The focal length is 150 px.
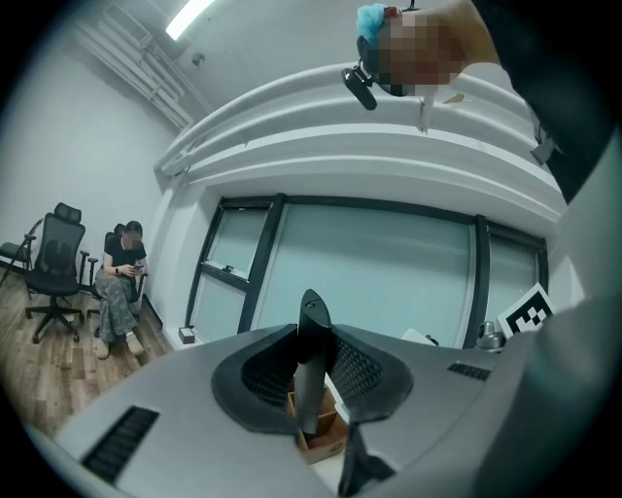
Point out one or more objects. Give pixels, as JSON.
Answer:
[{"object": "black remote", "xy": [311, 374]}]

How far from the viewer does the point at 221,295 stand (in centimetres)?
138.0

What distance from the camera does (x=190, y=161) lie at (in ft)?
4.036

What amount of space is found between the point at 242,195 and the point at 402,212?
1.602m

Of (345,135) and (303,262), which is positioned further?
(303,262)

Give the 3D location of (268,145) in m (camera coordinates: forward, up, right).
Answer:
(1.013, 0.838, -0.342)

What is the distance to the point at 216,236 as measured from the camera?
1.584m

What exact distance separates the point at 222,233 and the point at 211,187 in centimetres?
55.8

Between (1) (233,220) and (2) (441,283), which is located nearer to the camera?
(2) (441,283)

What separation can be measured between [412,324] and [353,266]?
1.897 ft

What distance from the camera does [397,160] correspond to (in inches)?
29.72

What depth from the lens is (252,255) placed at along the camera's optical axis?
4.437 ft

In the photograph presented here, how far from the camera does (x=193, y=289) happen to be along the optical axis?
1.455 m

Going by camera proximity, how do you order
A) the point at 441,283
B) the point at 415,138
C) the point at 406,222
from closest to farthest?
the point at 415,138, the point at 441,283, the point at 406,222

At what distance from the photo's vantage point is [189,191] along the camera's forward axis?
159.0 centimetres

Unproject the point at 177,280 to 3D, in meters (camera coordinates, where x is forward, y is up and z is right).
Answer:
(1.278, -0.343, -1.482)

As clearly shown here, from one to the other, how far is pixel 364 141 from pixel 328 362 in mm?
1110

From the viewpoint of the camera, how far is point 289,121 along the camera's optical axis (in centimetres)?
74.2
